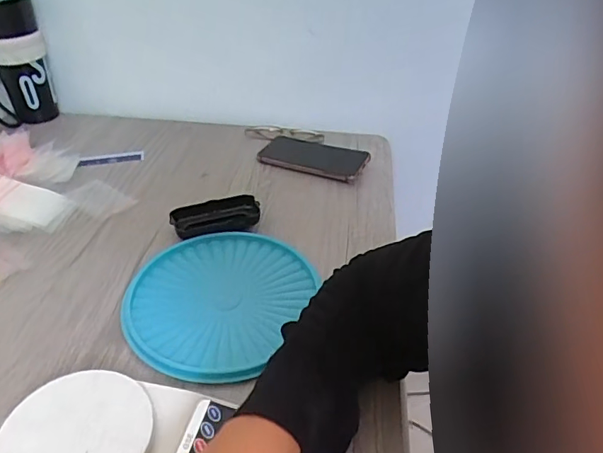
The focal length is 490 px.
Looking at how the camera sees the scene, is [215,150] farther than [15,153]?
Yes

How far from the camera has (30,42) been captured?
2.486 ft

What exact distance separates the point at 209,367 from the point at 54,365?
0.154 metres

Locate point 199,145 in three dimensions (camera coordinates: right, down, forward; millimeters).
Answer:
(-162, -129, 779)

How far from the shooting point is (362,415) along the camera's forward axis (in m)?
0.424

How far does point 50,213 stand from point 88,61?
0.332m

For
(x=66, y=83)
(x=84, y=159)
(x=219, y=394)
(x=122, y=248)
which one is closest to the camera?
(x=219, y=394)

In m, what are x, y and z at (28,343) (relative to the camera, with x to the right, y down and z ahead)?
(-0.271, 0.116, 0.487)

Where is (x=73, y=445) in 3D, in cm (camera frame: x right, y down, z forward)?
(-17.0, 16.3, 36.6)

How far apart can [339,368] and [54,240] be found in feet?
1.273

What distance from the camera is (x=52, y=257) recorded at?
0.578 meters

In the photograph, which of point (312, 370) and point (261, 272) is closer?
point (312, 370)

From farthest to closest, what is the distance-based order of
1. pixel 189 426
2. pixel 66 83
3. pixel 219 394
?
1. pixel 66 83
2. pixel 219 394
3. pixel 189 426

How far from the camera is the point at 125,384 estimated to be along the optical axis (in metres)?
0.409

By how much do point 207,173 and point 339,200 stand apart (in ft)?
0.668

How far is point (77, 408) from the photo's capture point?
39.0 centimetres

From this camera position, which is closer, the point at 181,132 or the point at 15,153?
the point at 15,153

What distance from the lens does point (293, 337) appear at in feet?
1.383

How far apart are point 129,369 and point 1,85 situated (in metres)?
0.570

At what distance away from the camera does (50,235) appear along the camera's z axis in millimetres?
597

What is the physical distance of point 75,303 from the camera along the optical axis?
52.8cm

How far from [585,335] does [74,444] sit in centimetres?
35.5

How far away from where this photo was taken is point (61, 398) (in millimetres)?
396
